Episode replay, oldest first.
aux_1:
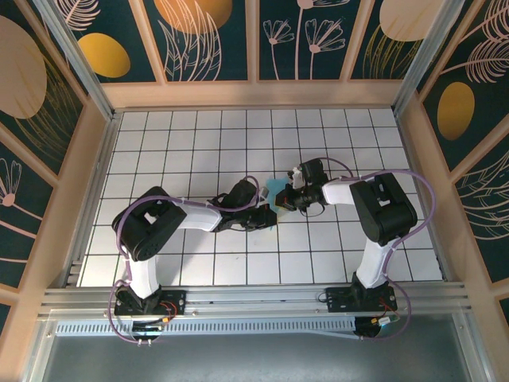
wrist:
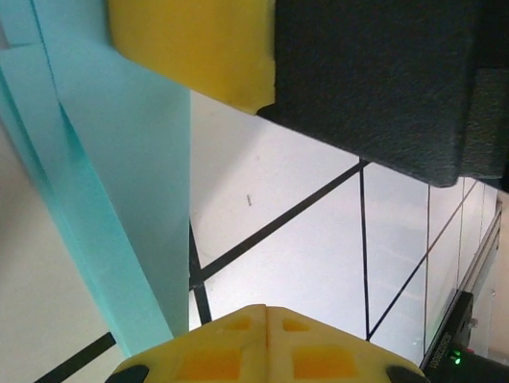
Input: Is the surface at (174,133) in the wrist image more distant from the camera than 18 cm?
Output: No.
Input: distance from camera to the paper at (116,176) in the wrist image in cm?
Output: Roughly 8.1 cm.
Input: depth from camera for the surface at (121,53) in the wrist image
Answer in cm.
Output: I'd estimate 7.4 cm.
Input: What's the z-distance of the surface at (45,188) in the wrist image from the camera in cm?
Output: I'd estimate 7.1 cm.
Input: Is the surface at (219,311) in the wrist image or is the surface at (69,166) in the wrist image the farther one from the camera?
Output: The more distant is the surface at (219,311) in the wrist image.
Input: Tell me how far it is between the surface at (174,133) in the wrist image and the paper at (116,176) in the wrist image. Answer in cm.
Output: It comes to 1.8 cm.
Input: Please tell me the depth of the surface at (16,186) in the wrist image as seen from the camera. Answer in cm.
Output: About 6.7 cm.
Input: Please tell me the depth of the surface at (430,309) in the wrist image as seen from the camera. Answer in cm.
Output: 30.7 cm, roughly.
